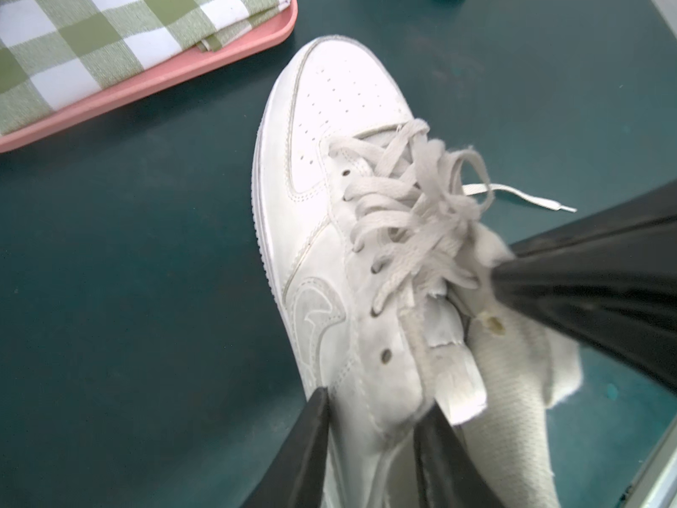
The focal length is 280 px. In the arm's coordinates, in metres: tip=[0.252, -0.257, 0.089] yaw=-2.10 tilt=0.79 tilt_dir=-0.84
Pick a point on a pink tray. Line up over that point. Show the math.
Pink tray: at (147, 83)
Going straight down, the gripper lands at: (375, 409)
Error right in the picture ≈ -0.114 m
Error up in the picture ≈ 0.150 m
Picture right, in the arm's axes = (cos(yaw), sin(yaw)) = (cos(-2.10), sin(-2.10)) = (-0.505, -0.863)
Picture up, in the arm's axes = (-sin(yaw), cos(yaw)) = (0.863, -0.505)
Move = error right · picture right + error up · picture up = -0.114 · (-0.505, -0.863) + 0.150 · (0.863, -0.505) = (0.187, 0.023) m
New position = tip + move = (0.252, -0.257) + (0.187, 0.023) = (0.439, -0.234) m
Distance to move = √(0.187² + 0.023²) = 0.188 m
Lined up already (within 0.02 m)? 0.188 ≥ 0.02, so no
